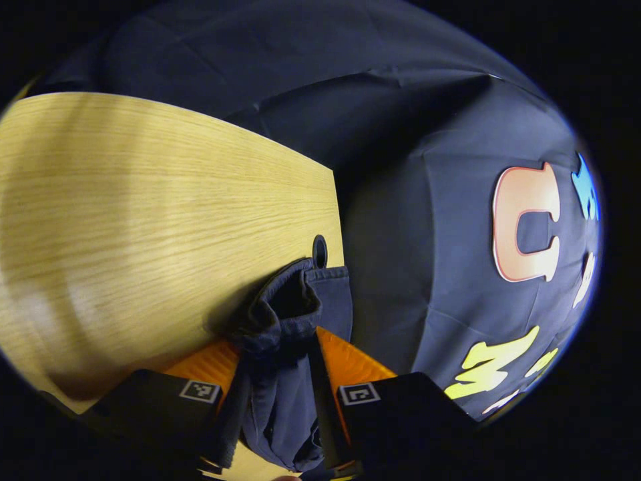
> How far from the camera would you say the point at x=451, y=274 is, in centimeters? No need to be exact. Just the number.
36
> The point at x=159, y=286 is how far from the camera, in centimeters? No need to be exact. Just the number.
8
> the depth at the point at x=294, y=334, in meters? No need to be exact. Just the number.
0.12
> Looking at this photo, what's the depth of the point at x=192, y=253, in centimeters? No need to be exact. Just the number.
10
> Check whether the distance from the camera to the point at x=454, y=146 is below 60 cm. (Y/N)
Y
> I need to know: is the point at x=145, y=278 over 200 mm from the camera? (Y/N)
N
